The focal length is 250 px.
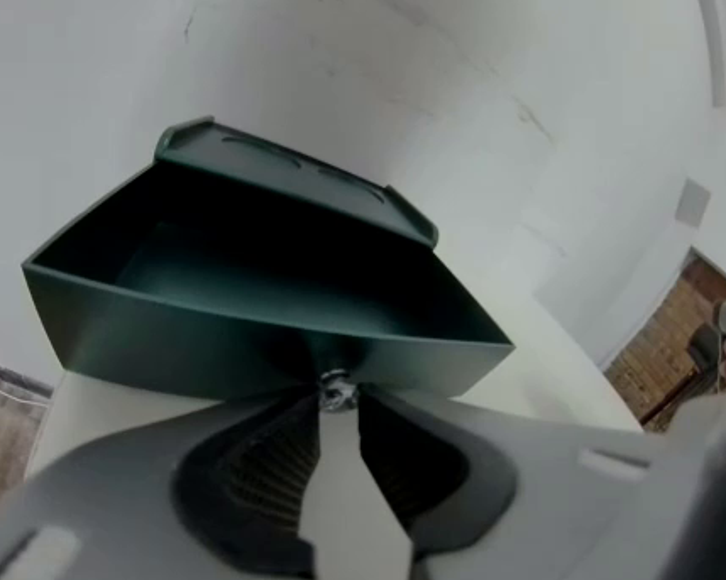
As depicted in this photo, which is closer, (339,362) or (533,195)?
(339,362)

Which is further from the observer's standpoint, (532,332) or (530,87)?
(532,332)

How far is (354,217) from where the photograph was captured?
7.69 inches

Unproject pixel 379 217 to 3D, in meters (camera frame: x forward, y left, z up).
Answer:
(0.216, -0.015, 0.063)

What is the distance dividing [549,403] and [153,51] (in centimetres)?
67.8

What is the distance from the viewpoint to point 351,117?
26.2 cm

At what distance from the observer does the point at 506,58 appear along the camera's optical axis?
0.830 feet

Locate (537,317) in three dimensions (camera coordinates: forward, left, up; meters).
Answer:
(0.549, -0.405, -0.068)

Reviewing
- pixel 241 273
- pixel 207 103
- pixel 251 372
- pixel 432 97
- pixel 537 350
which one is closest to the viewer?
pixel 251 372

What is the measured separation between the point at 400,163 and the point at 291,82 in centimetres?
17.1

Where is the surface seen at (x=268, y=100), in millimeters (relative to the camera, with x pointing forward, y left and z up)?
(221, 99, 206)

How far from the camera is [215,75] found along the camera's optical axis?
0.604 feet

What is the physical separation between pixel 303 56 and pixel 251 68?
2.28 inches

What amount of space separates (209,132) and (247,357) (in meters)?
0.219

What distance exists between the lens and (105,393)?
87mm

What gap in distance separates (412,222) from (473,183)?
0.200m

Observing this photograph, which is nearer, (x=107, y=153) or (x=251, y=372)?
(x=251, y=372)

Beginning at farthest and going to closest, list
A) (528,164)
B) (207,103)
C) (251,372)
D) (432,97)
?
(528,164)
(432,97)
(207,103)
(251,372)

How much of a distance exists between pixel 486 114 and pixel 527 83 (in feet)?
0.307

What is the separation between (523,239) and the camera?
0.497 metres

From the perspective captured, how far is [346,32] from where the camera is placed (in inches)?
7.72

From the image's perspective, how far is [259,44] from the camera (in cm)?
17.9

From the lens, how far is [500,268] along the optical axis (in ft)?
1.742
